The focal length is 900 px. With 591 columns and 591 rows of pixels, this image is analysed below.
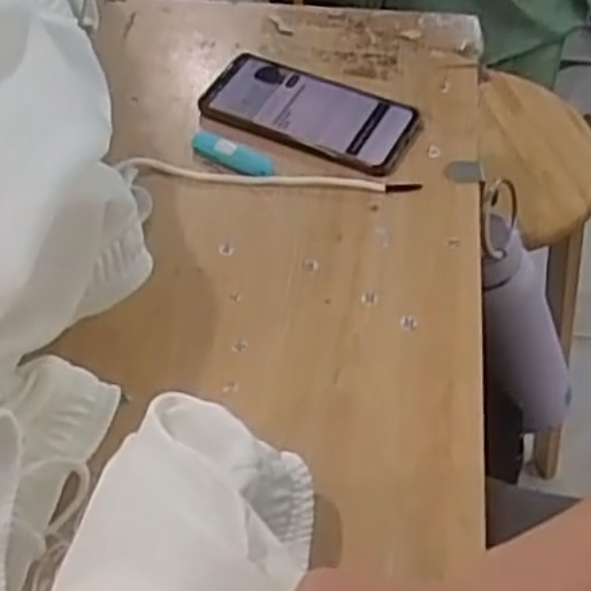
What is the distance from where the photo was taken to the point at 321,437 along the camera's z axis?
1.747ft

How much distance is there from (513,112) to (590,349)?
0.59 m

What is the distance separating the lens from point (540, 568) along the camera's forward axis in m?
0.32

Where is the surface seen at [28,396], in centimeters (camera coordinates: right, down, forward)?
(-14.8, 5.6, 50.8)

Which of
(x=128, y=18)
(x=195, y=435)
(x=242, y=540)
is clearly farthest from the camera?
(x=128, y=18)

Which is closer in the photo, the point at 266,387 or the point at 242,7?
the point at 266,387

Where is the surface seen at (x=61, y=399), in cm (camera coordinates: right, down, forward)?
(-13.2, 5.8, 51.5)

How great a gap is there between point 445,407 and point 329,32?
1.230 ft

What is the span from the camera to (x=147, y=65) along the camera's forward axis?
733 millimetres

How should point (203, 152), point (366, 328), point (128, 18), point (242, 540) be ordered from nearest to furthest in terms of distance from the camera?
point (242, 540)
point (366, 328)
point (203, 152)
point (128, 18)

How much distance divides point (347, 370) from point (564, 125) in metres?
0.57

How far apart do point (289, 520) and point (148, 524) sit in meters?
0.07

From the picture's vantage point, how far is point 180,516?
0.42 m

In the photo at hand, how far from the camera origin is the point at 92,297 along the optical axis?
0.52 m

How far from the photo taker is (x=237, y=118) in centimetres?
69.9

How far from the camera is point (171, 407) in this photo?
17.88 inches

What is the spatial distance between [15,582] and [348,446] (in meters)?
0.19

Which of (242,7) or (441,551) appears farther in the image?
(242,7)

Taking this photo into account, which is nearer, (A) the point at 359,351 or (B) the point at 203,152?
(A) the point at 359,351

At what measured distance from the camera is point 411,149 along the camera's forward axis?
681 mm

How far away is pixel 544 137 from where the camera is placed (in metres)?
0.99

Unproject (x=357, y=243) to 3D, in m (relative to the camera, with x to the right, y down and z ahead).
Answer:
(0.044, -0.036, 0.631)

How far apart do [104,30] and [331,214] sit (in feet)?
0.90
